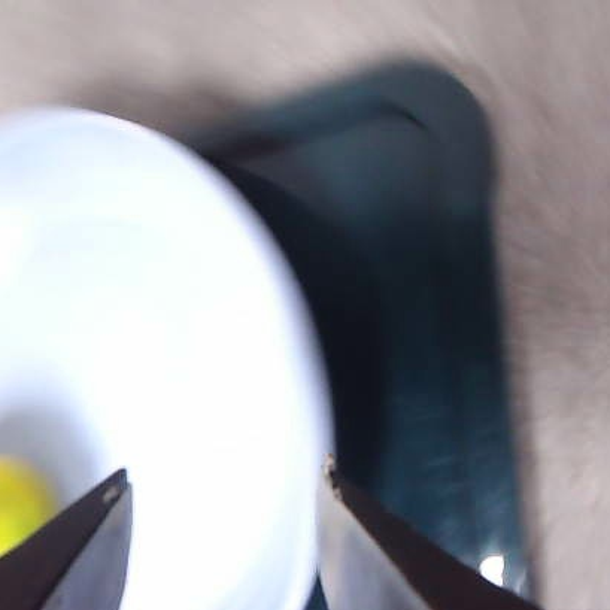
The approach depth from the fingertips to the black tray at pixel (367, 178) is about 8 centimeters.
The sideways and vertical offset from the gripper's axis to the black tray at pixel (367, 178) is 4 centimeters right and 5 centimeters up.
